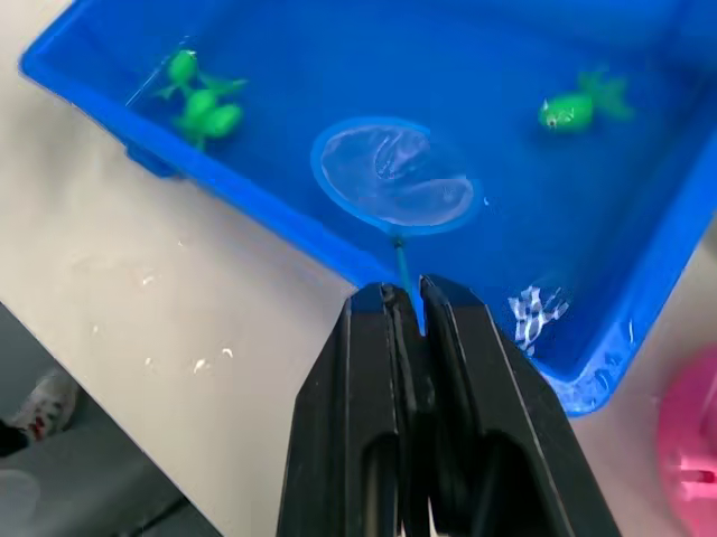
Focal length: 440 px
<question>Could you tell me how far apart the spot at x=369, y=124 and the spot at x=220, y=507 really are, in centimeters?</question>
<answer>19.9 cm</answer>
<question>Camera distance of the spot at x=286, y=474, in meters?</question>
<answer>0.056 m</answer>
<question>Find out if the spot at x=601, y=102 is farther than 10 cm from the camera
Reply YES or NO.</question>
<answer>YES</answer>
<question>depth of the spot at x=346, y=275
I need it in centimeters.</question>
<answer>14.3 cm</answer>
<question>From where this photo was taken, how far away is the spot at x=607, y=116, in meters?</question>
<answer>0.201 m</answer>
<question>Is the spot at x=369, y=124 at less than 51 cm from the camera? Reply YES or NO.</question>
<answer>YES</answer>
